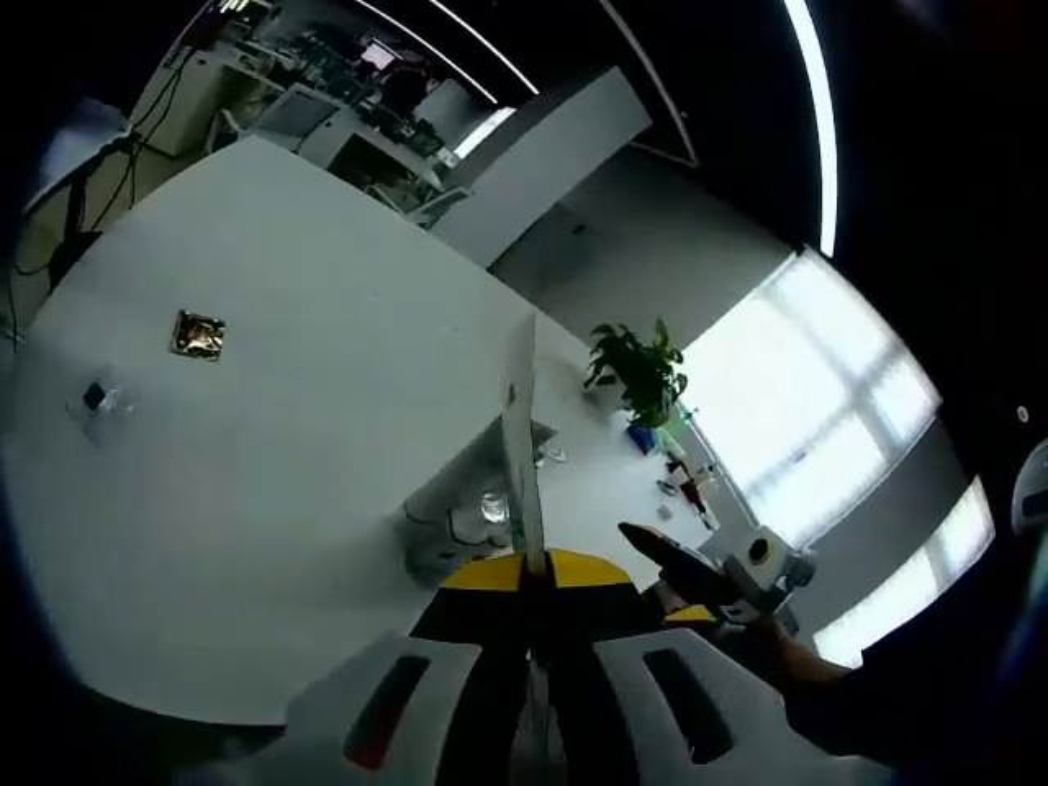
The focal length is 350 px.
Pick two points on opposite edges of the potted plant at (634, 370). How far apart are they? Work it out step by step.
Real size ≈ 32.9 cm
Edge pixels: (630, 330), (640, 424)
Size in pixels = sqrt((640 - 630)^2 + (424 - 330)^2) = 95 px
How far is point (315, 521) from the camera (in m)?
0.246
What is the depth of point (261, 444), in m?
0.245
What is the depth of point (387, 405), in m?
0.419
